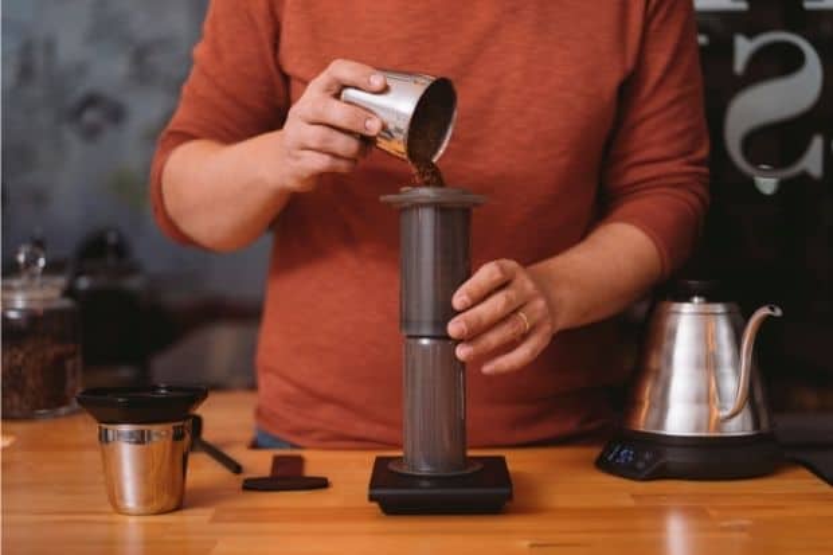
Judging by eye, the scale platform @ [442, 489] is 5.4 feet from the camera.
In this image, the depth of the gooseneck kettle @ [696, 394] is roughly 6.0 feet.
